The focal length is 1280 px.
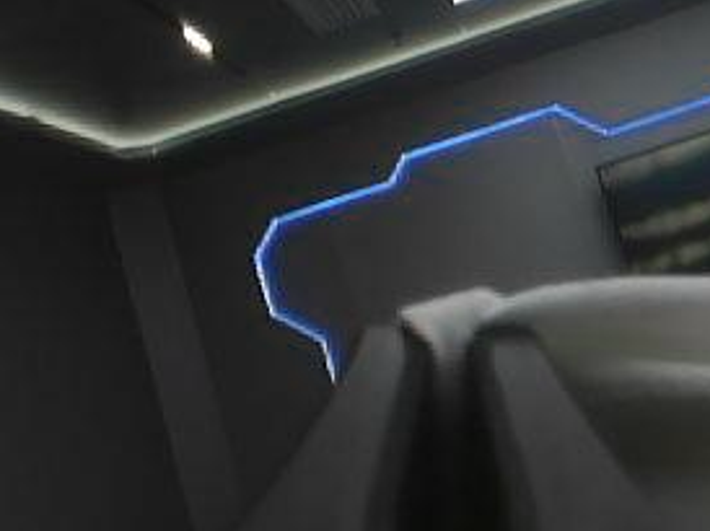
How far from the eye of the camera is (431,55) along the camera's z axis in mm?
5742

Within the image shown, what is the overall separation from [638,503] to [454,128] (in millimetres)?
6002

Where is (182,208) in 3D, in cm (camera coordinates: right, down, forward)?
(-85.6, -28.9, 648.7)

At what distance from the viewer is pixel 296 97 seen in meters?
5.925

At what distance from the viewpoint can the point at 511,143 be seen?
5.880 metres

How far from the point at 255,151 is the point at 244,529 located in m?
6.347

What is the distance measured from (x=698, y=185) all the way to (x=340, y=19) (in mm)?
1779

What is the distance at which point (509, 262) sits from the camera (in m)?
5.748

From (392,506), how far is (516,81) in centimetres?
602.0

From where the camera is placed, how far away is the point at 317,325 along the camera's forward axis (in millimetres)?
6053

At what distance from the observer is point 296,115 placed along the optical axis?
19.967ft

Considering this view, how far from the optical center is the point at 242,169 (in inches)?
251.81

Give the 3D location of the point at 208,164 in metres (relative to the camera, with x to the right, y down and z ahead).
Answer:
(-0.731, -0.507, 6.458)

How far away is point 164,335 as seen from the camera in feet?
21.145

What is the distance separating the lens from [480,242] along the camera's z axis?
580.7 cm

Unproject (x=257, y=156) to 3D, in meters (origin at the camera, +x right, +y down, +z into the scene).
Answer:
(-0.482, -0.539, 6.376)
